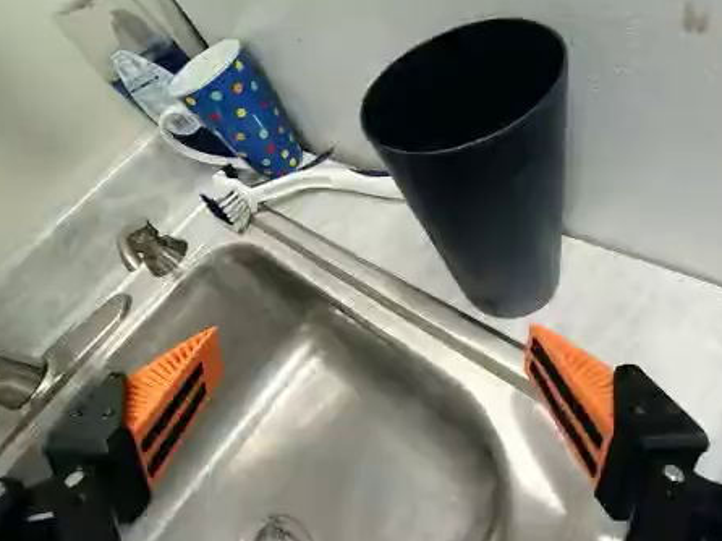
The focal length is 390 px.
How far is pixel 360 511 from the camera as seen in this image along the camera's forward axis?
1.462ft

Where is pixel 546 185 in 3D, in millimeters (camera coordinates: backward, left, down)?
(-168, -83, -38)

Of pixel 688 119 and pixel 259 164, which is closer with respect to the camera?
pixel 688 119

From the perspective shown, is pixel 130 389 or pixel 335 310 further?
pixel 335 310

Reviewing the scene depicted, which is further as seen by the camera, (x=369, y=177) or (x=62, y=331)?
(x=62, y=331)

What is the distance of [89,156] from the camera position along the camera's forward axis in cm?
47.6

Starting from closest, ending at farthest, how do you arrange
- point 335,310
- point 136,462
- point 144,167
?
point 136,462 < point 335,310 < point 144,167

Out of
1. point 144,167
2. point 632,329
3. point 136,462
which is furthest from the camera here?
point 144,167

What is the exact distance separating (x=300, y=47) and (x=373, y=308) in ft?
0.771

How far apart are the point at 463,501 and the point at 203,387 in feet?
1.089

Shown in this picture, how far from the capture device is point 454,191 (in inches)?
6.29

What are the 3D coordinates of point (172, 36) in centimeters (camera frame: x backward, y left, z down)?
(-44.8, 22.6, -28.1)

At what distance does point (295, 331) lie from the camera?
1.789 feet

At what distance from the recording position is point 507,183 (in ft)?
0.509

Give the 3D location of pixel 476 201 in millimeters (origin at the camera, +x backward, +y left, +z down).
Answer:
(-163, -50, -30)

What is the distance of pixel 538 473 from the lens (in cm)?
22.0

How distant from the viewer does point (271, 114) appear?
42.3 centimetres

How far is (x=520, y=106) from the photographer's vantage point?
0.193 meters

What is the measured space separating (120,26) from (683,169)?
505 mm

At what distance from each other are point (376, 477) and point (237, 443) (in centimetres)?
20.2

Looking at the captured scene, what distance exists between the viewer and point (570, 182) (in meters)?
0.242

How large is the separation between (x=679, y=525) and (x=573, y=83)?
0.185 metres

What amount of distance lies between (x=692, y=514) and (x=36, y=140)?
0.604 m
